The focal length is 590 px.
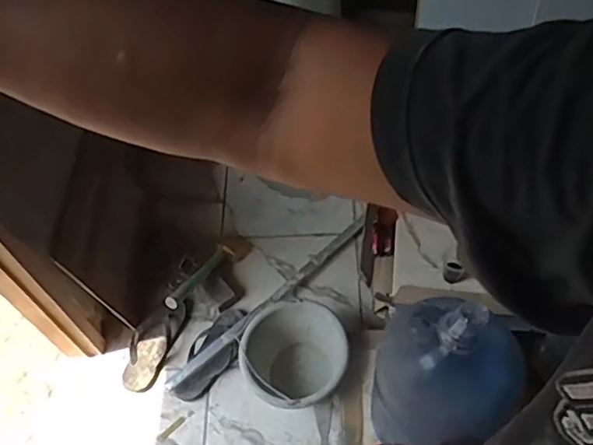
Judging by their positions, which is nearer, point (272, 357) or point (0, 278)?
point (0, 278)

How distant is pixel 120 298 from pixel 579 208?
156.0 centimetres

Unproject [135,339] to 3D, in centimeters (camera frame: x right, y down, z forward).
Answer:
(-45.0, 32.6, 164.4)

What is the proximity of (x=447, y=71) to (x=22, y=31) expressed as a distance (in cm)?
22.4

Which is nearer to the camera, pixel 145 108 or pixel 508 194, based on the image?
pixel 508 194

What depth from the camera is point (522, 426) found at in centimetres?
25.0

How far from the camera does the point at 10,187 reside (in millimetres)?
1371

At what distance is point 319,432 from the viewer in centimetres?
146.7

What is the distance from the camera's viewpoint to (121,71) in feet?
0.995

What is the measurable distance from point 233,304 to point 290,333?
0.265 m

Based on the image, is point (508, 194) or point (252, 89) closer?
point (508, 194)

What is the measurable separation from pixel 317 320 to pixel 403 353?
0.454m

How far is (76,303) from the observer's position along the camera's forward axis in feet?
4.881

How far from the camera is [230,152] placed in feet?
1.060

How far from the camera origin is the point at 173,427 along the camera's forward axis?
1.512m

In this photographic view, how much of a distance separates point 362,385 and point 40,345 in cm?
96.9

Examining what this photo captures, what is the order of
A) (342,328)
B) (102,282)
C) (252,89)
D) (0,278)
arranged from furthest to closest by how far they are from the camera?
(102,282), (342,328), (0,278), (252,89)

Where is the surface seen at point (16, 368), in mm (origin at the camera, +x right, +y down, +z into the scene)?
(-824, 430, 1737)

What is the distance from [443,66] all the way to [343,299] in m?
1.478

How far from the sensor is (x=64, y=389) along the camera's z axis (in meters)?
1.654

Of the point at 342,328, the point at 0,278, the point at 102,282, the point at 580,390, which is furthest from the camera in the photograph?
the point at 102,282

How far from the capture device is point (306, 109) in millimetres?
287

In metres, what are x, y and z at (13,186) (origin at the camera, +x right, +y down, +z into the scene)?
(-0.659, -0.084, 1.374)
